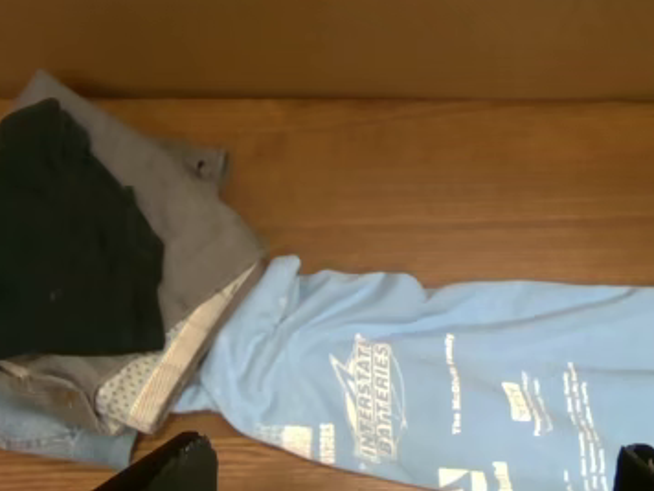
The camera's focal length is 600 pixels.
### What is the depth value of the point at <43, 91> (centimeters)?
59.5

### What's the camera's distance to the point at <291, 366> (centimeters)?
56.2

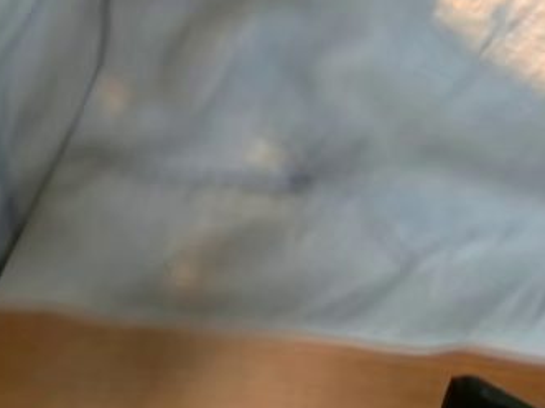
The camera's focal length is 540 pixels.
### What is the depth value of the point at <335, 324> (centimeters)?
21.8

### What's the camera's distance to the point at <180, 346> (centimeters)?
21.1

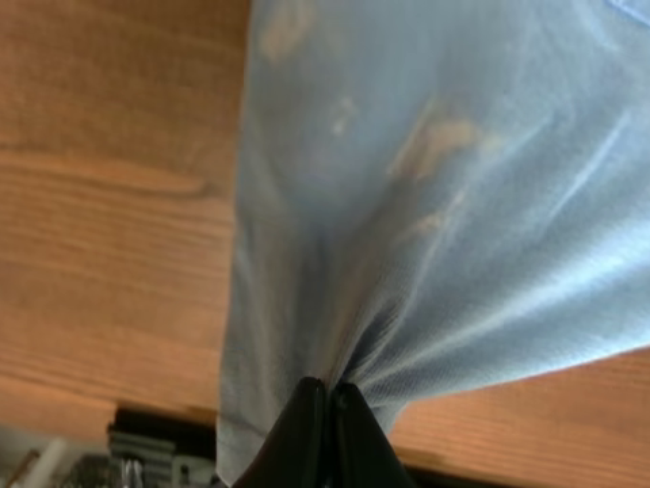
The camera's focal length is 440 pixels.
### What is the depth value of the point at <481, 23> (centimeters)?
17.4

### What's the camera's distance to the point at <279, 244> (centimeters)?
23.0

